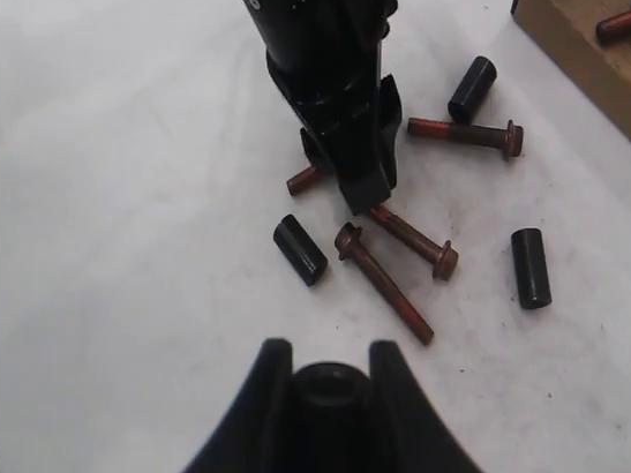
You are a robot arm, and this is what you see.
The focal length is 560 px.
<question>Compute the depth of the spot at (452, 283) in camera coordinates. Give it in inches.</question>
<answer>Close to 11.7 in.</answer>
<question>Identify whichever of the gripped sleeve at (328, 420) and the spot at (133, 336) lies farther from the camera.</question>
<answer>The spot at (133, 336), it's more distant.</answer>
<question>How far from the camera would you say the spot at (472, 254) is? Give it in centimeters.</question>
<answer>29.8 cm from the camera.</answer>
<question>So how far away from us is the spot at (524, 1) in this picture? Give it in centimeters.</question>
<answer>Roughly 31.8 cm from the viewpoint.</answer>
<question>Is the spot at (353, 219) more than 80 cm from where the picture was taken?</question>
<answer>No</answer>
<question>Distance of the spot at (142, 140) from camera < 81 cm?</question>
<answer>Yes</answer>
